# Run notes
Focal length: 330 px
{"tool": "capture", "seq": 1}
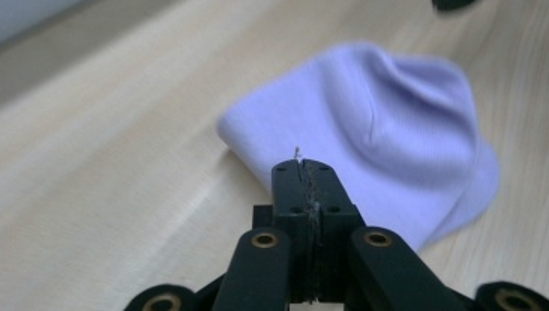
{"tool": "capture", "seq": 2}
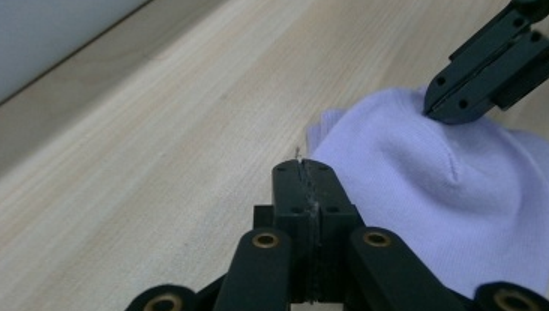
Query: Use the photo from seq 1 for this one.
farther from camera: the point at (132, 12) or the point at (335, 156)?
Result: The point at (132, 12).
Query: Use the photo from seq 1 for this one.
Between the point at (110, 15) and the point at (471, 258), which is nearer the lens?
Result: The point at (471, 258).
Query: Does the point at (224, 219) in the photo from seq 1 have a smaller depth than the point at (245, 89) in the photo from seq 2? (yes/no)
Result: Yes.
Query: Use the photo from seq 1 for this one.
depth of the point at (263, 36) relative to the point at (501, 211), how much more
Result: Roughly 3.5 cm.
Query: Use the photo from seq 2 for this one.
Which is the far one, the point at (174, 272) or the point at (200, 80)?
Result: The point at (200, 80).
